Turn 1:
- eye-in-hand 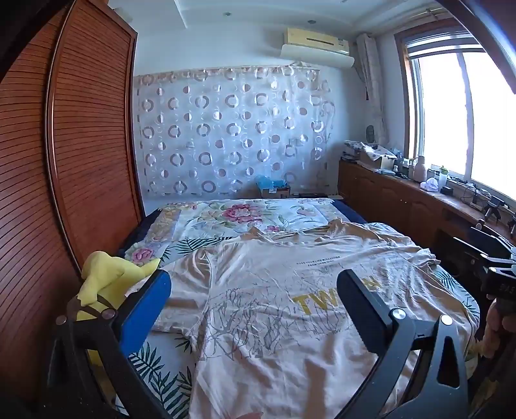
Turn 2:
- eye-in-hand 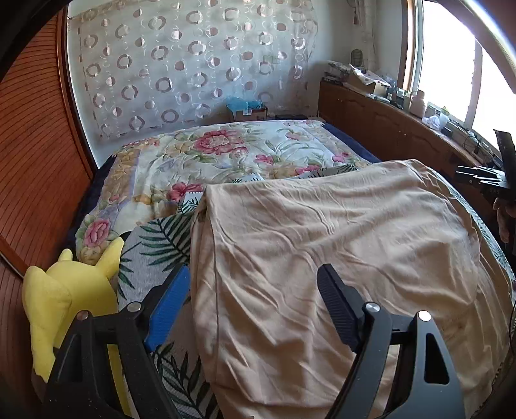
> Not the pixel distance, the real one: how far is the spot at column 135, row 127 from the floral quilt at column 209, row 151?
1.13 m
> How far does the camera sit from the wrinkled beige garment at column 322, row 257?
0.19 m
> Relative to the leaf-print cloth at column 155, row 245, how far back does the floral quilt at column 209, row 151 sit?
0.69 m
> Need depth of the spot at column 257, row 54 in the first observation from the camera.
1.61 m
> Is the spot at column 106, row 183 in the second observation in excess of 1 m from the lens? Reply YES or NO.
NO
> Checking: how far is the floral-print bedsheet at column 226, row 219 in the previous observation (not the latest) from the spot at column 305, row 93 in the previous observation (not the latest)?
1.64 m
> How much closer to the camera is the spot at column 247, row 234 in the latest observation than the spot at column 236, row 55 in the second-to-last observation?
1.40 m
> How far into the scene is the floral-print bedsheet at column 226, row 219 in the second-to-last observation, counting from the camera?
1.25 m
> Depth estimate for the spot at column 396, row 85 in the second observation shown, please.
1.14 m
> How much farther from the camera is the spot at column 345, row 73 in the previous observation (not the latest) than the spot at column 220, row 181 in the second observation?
1.03 m
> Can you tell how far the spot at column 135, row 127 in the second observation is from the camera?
1.45 m
